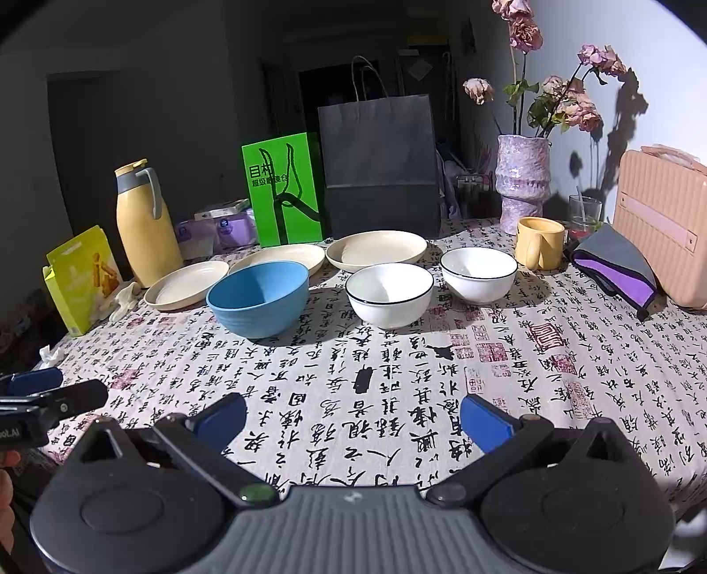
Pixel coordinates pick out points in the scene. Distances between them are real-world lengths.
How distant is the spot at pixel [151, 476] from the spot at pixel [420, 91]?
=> 353.4 cm
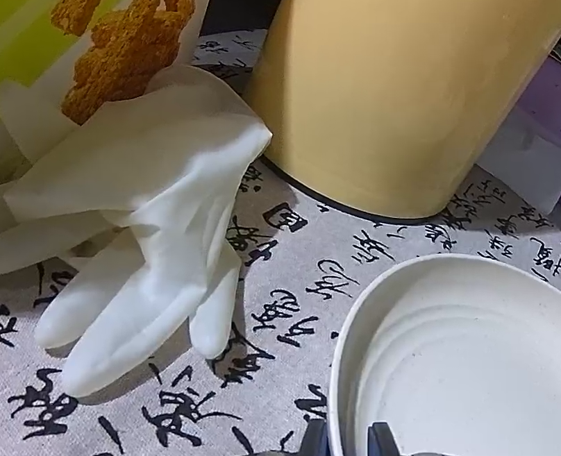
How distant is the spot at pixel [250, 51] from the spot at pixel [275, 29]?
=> 13.0 cm
